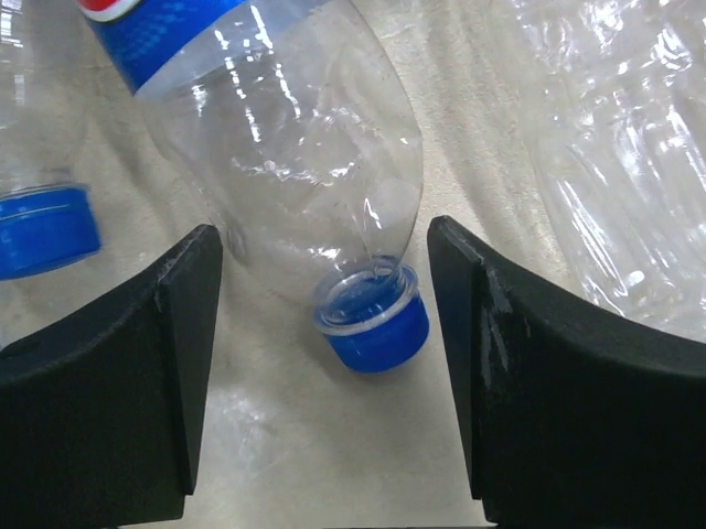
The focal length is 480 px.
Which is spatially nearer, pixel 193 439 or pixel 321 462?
pixel 193 439

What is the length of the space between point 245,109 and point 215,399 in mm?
99

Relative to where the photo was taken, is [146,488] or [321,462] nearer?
[146,488]

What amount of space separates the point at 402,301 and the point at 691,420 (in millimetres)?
87

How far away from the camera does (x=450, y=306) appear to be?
12.0cm

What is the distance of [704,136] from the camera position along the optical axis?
176 mm

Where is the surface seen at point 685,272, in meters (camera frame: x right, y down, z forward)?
(0.115, 0.003, 0.173)

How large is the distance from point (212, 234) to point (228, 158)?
2.6 cm

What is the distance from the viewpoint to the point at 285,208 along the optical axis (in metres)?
0.122

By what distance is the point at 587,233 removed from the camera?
0.173m

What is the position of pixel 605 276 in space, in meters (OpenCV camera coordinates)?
(0.088, 0.004, 0.173)

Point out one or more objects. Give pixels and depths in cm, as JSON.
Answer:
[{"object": "Pepsi bottle", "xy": [282, 143], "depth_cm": 11.8}]

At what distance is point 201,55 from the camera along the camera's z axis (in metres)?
0.109

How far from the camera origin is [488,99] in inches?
6.85

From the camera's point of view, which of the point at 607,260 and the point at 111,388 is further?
the point at 607,260

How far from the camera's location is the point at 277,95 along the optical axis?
4.55 inches

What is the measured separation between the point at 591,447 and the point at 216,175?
9.9 centimetres

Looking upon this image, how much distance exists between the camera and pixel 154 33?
0.106m
